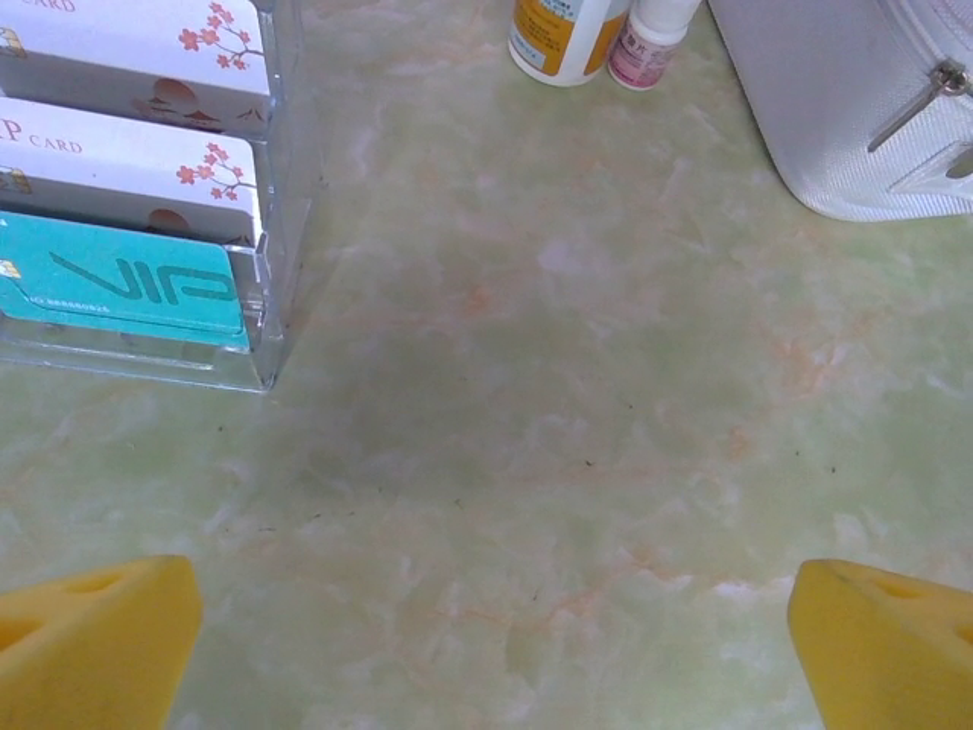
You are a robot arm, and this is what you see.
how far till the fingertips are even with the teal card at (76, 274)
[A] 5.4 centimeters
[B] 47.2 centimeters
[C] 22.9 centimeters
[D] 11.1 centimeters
[D] 11.1 centimeters

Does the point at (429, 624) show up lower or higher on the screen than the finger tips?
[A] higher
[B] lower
[B] lower

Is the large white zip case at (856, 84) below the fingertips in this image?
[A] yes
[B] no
[B] no

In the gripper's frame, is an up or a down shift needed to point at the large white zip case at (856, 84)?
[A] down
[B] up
[B] up

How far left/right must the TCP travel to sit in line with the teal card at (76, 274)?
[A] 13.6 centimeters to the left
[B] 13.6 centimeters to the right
[A] 13.6 centimeters to the left

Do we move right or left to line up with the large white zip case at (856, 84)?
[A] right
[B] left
[A] right

